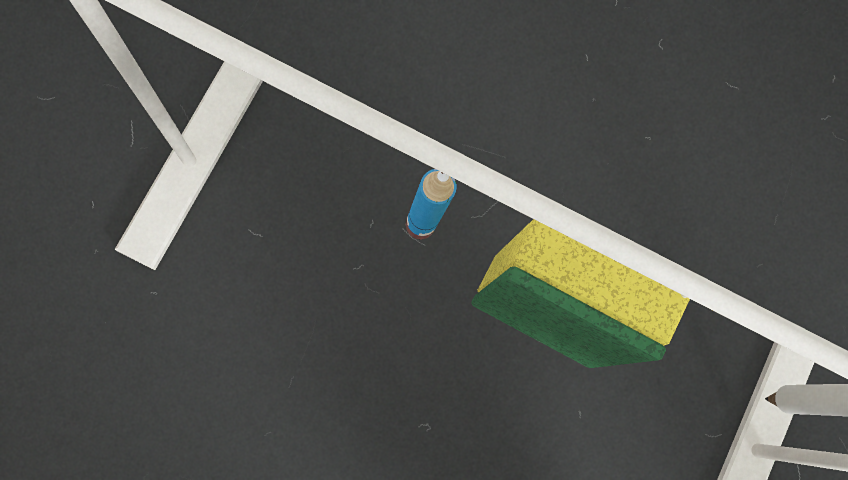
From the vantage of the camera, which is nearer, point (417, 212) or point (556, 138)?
point (417, 212)

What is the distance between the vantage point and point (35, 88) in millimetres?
652

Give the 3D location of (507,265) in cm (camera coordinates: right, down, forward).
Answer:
(3.5, 1.1, 37.6)

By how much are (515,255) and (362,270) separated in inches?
11.73

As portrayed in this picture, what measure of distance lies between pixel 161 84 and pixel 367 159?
16.2cm

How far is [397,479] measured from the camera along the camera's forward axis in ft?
2.061

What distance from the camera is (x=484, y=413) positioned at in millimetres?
641

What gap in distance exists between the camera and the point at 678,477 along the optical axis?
646 mm

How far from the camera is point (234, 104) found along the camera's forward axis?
0.651 metres

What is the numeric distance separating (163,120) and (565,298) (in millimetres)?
291

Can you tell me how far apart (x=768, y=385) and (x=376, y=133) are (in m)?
0.436

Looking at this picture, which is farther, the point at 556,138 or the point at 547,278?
the point at 556,138

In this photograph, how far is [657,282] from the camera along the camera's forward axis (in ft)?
1.187

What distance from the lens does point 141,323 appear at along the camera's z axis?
0.630 meters

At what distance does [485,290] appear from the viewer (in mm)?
416

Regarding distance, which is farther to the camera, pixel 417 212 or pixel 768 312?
pixel 417 212

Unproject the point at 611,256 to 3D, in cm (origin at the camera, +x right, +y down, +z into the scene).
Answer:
(7.2, 0.6, 34.4)
